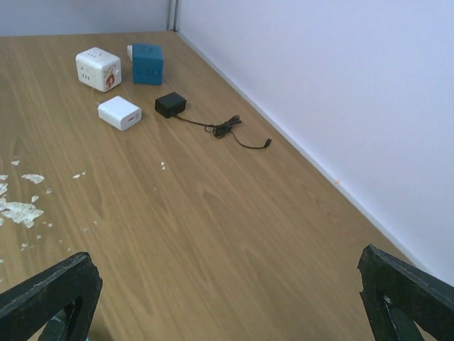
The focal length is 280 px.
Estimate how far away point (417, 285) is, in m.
0.067
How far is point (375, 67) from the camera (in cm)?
40.2
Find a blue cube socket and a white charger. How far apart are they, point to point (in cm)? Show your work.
Blue cube socket: at (147, 56), depth ≈ 54.2 cm
White charger: at (117, 111), depth ≈ 46.0 cm
Difference across the image ≈ 12.9 cm
Depth difference = 54.2 - 46.0 = 8.2 cm
Total distance = sqrt(difference across the image^2 + depth difference^2) = sqrt(12.9^2 + 8.2^2) = 15.3 cm
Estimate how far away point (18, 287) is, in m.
0.070
